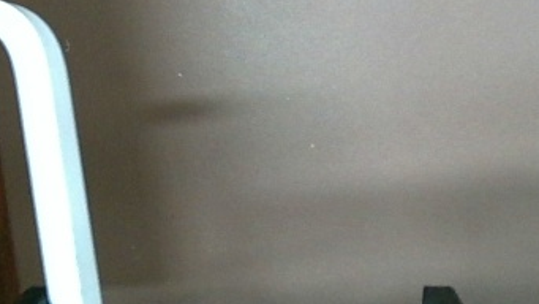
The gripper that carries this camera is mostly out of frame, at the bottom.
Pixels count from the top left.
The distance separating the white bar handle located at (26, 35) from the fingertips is 8.9 cm.
